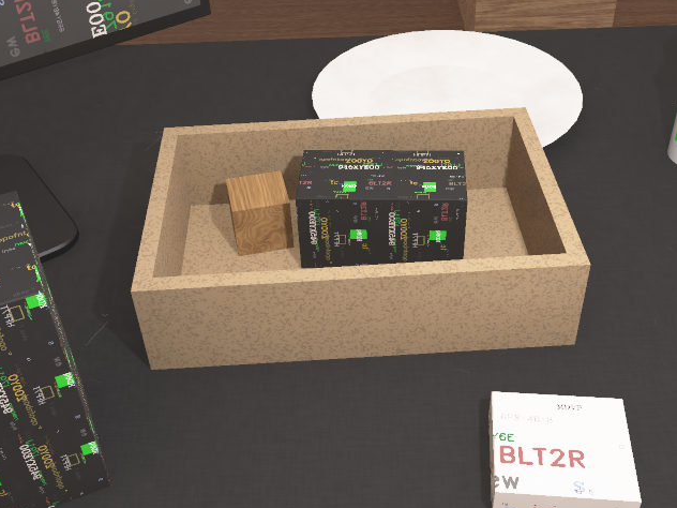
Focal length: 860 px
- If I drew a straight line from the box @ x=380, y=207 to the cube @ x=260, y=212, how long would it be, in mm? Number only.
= 99
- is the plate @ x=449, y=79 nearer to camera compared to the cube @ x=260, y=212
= no
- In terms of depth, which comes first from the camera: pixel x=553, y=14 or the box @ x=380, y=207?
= box @ x=380, y=207
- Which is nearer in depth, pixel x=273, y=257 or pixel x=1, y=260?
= pixel x=1, y=260
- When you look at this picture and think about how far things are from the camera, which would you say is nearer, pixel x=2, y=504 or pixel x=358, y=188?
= pixel x=2, y=504
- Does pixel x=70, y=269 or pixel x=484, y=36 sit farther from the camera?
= pixel x=484, y=36
